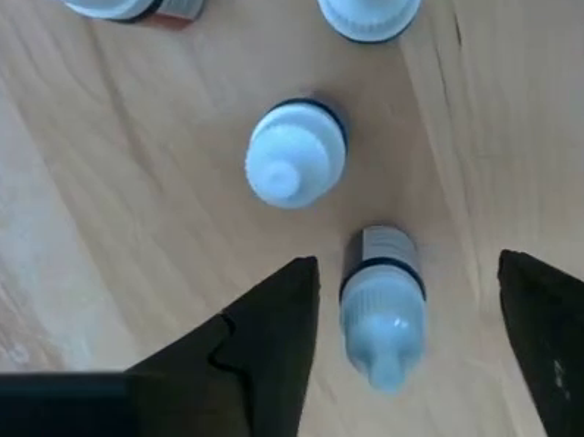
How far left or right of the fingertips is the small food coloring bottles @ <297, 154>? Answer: Left 2.0 cm
